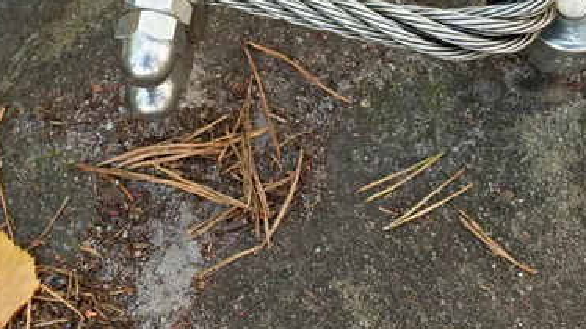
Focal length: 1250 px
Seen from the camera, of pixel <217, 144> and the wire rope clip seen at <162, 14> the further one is pixel <217, 144>.
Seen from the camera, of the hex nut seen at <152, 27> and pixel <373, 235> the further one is pixel <373, 235>.
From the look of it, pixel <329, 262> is 45 centimetres from the camera.
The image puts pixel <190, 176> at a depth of 47 centimetres.
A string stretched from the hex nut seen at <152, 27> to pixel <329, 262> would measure 13 centimetres.
